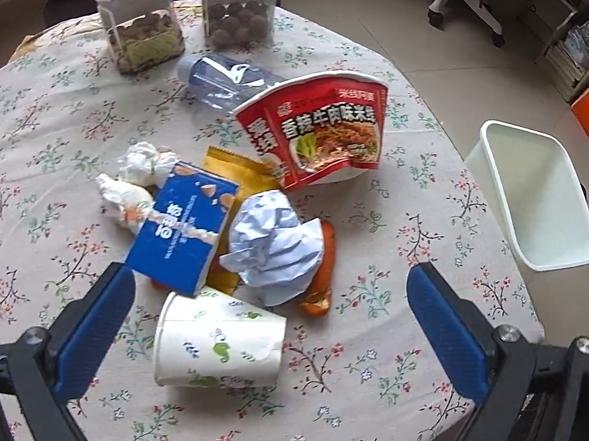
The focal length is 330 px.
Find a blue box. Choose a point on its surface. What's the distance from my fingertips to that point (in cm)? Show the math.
Where the fingertips would meet: pixel (269, 259), depth: about 13.1 cm
Blue box: pixel (184, 228), depth: about 22.7 cm
Forward = object depth - fingertip depth = 22.7 - 13.1 = 9.6 cm
Right of the fingertips: about -6.1 cm
Down from the fingertips: about 0.4 cm
Straight-line distance = sqrt(forward^2 + right^2 + down^2) = sqrt(9.6^2 + (-6.1)^2 + 0.4^2) = 11.4 cm
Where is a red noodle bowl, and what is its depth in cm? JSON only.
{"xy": [321, 128], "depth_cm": 26.2}
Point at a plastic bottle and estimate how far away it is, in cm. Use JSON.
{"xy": [221, 80], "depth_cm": 31.9}
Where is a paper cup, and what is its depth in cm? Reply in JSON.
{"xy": [221, 344], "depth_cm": 18.3}
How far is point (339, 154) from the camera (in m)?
0.259
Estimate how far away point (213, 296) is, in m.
0.214
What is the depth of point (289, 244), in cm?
23.6
